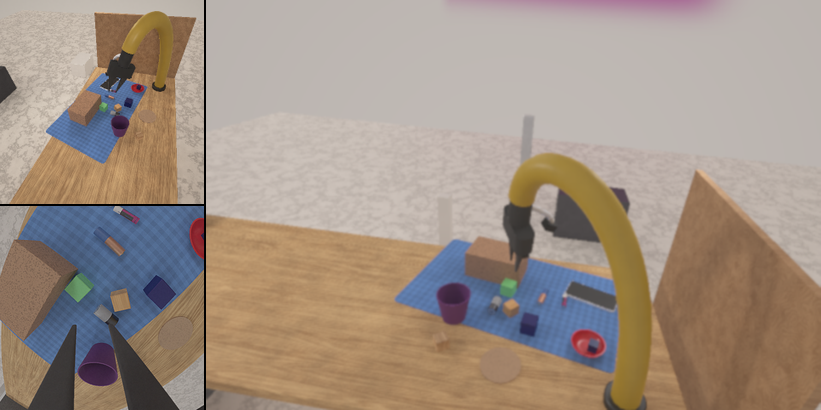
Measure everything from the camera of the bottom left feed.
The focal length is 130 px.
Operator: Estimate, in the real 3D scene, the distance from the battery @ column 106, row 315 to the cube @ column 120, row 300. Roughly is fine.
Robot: about 5cm
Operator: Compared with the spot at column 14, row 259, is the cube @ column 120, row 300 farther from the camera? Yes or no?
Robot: yes
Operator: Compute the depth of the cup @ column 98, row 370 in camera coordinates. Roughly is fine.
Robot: about 31cm
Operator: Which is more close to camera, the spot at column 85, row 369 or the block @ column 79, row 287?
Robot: the block @ column 79, row 287
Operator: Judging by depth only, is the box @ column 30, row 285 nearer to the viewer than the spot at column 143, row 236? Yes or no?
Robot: yes
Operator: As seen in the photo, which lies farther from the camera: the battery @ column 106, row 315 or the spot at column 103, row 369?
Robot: the spot at column 103, row 369
